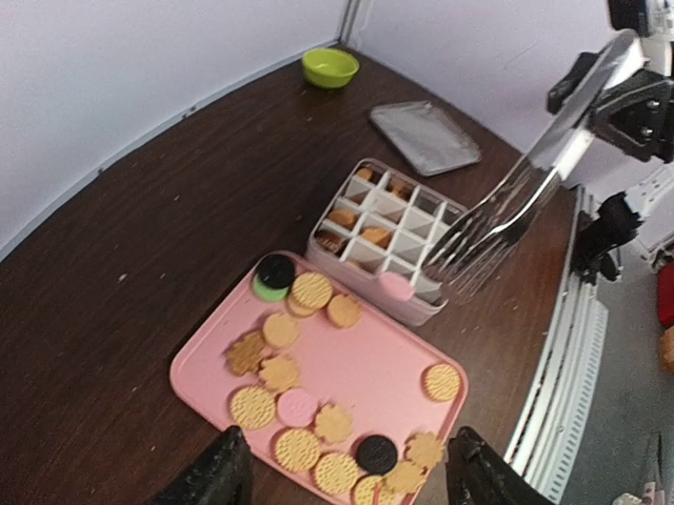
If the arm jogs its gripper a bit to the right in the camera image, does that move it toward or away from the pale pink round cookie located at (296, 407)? Away from.
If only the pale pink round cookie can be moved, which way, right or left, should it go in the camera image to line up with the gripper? Right.
